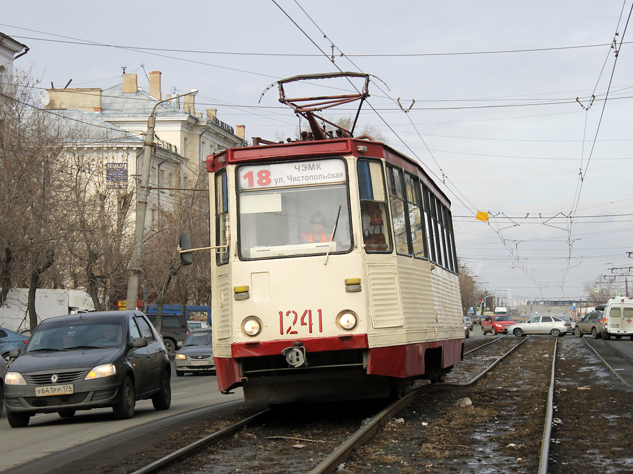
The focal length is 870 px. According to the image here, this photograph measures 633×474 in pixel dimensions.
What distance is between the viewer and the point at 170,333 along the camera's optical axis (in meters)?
38.4

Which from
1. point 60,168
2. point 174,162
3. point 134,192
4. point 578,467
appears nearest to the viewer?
point 578,467

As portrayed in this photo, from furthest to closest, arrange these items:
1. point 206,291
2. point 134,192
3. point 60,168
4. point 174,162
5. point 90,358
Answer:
point 174,162 → point 206,291 → point 134,192 → point 60,168 → point 90,358

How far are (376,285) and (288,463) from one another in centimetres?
276

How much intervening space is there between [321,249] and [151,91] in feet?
204

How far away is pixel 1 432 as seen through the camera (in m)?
11.6

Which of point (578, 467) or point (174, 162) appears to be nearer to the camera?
point (578, 467)

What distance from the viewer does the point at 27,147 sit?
2726 centimetres

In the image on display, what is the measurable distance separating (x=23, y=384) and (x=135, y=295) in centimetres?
1295

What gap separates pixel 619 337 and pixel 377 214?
45.8 m

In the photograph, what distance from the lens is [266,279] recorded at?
9.86 metres

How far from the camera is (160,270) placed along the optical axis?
4153 centimetres

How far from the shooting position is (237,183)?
33.4 feet

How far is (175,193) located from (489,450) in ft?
137

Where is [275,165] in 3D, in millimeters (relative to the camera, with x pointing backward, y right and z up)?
(-10188, -486, 842)

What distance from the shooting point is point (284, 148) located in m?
10.1

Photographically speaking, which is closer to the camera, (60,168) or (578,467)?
(578,467)

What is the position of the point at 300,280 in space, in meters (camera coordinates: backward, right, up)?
(-9.76, -0.18, -0.50)

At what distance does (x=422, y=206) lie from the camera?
12.2m

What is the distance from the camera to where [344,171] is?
33.3 ft

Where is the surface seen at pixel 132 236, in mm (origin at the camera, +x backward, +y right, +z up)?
(-36706, -7844, 26)

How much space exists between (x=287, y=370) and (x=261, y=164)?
245 cm

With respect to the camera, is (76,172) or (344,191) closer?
(344,191)
